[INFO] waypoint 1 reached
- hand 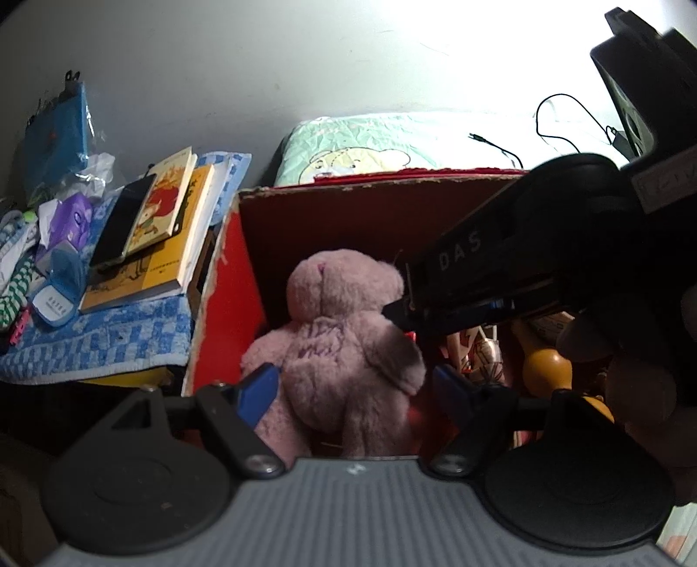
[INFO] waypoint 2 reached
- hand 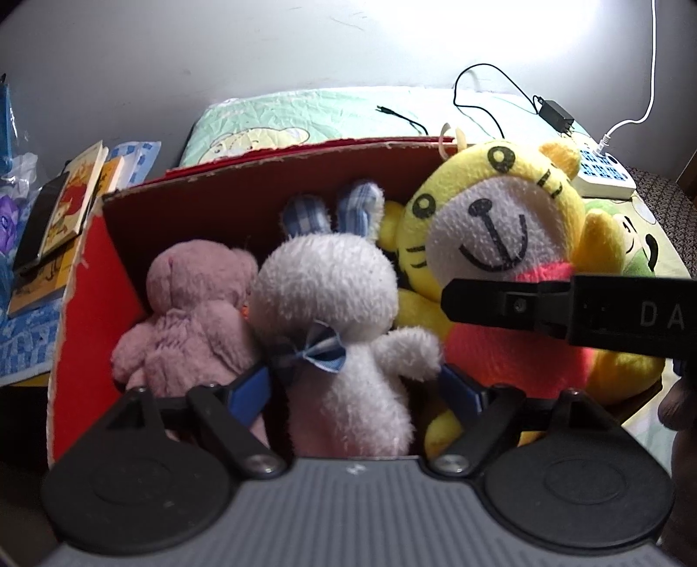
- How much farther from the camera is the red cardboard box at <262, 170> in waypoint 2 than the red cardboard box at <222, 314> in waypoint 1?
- 24 millimetres
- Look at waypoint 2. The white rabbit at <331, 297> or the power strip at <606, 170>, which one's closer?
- The white rabbit
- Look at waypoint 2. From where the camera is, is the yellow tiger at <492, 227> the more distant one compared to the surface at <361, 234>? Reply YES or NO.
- NO
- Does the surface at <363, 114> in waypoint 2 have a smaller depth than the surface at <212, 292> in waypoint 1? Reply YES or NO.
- NO
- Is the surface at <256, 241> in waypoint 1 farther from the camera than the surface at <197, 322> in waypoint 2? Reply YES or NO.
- YES
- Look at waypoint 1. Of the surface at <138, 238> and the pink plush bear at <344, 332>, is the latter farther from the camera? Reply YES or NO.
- NO
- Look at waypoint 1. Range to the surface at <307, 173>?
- About 420 millimetres
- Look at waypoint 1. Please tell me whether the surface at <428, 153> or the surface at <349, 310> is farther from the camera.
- The surface at <428, 153>
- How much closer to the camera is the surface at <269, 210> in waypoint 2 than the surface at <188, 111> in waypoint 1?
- 290 millimetres
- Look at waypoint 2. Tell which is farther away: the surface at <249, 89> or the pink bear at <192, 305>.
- The surface at <249, 89>
